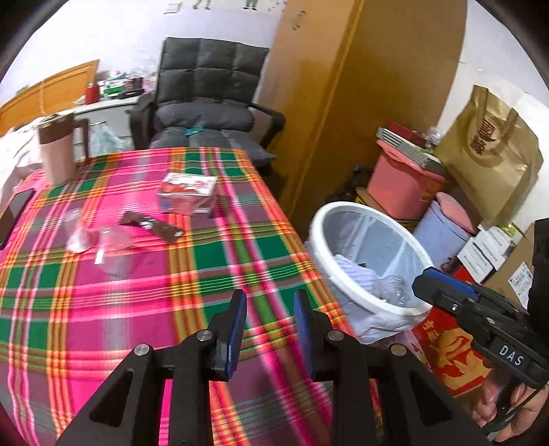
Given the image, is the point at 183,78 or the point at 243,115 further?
the point at 243,115

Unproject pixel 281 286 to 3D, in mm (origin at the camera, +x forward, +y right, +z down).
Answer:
(209, 9, 48)

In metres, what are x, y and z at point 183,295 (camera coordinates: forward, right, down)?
(0.174, -0.080, 0.052)

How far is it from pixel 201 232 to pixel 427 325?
0.693m

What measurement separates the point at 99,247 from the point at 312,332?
0.774ft

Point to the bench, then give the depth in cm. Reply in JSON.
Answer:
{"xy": [137, 309], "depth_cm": 15.0}

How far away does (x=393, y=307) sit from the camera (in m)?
0.202

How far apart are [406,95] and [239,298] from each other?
800mm

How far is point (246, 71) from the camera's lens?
0.620 metres

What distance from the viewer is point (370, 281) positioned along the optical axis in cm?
26.4

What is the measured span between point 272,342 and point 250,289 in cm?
5.6

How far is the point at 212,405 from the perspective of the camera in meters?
0.113

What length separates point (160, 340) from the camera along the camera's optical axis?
0.453 ft

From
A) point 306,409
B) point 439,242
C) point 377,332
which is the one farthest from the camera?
point 439,242

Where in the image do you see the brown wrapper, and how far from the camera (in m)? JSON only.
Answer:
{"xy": [151, 226], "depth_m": 0.214}

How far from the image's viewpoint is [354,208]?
36.0cm

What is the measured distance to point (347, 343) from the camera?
0.230ft

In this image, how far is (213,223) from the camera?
0.830 ft

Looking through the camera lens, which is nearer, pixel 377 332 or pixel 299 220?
pixel 377 332
